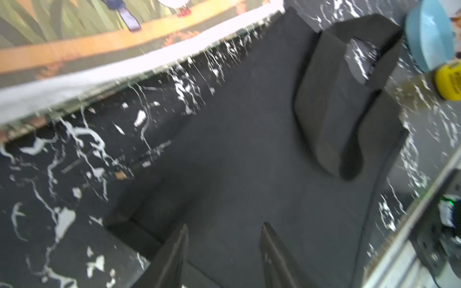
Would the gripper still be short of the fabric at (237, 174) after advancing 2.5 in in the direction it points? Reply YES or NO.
YES
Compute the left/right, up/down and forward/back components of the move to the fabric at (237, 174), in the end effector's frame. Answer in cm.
1.3 to the right, 2.2 down and 7.9 forward
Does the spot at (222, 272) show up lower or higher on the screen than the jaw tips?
lower
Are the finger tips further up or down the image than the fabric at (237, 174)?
down
